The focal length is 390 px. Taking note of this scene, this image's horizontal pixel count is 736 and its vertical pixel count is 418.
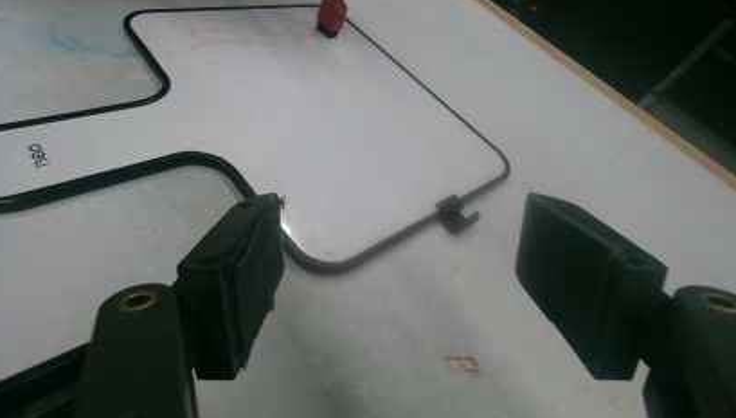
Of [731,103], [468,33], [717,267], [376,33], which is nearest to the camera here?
[717,267]

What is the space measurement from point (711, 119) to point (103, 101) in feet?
5.69

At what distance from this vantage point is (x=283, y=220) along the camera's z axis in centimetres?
16.5

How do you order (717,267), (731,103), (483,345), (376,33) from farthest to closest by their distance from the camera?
1. (731,103)
2. (376,33)
3. (717,267)
4. (483,345)

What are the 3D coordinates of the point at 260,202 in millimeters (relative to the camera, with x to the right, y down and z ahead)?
(-27, -2, 98)

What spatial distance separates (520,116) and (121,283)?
0.28 m

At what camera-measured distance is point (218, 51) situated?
0.23 metres

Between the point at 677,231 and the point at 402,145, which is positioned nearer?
the point at 402,145

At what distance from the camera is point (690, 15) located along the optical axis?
1.26 metres

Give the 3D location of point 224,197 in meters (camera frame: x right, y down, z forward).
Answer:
(-0.062, -0.005, 0.168)

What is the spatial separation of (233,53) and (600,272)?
0.23 meters

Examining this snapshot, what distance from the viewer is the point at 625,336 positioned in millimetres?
73

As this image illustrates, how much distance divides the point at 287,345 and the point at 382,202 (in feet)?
0.27

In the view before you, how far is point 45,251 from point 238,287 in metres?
0.10

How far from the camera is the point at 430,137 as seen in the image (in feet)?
0.78

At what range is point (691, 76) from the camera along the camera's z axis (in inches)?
51.12

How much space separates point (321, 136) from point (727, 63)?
1.61 metres

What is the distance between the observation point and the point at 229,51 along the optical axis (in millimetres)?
233

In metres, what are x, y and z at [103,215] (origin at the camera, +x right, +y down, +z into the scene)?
(-0.099, 0.002, 0.146)

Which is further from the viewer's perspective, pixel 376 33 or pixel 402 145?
pixel 376 33

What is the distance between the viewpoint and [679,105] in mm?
1355

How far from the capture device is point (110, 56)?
0.666 ft

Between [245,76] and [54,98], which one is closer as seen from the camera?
[54,98]
